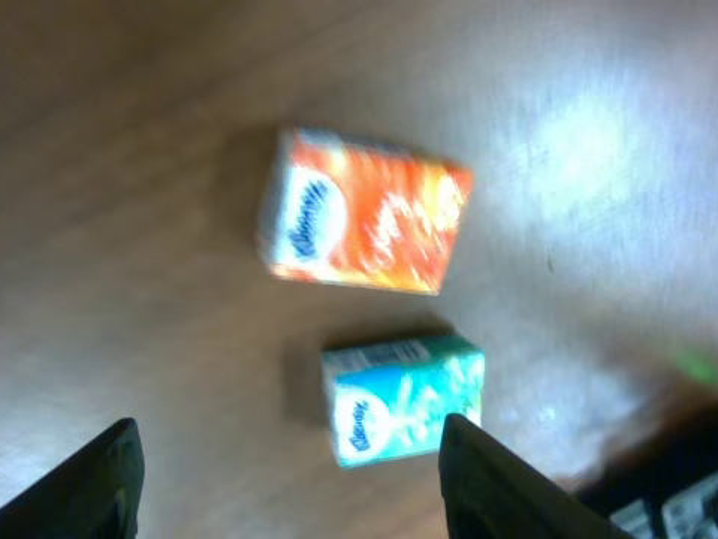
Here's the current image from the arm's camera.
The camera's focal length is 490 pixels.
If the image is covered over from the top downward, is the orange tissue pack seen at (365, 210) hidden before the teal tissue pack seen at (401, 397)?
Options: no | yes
yes
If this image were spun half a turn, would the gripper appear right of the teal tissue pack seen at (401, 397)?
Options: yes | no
yes
